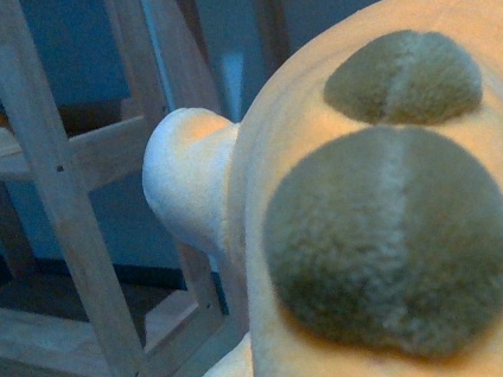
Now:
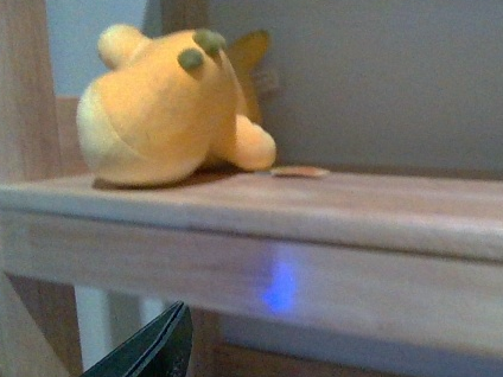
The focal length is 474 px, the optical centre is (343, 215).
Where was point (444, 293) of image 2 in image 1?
out of view
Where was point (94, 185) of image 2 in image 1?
out of view
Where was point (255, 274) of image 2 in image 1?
out of view
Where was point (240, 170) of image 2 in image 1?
out of view
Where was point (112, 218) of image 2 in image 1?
out of view
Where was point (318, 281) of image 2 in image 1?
out of view
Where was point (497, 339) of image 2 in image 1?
out of view
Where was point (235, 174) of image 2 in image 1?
out of view
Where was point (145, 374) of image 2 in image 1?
on the gripper
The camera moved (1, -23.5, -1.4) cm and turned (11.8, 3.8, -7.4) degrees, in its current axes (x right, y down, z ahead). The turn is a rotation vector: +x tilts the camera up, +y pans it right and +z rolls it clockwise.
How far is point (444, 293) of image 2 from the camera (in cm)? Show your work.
Match in image 1: out of view, so can't triangulate
Depth by eye ~ 27.6 cm
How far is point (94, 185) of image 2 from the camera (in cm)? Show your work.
Match in image 1: out of view, so can't triangulate
Depth by eye ~ 39.2 cm
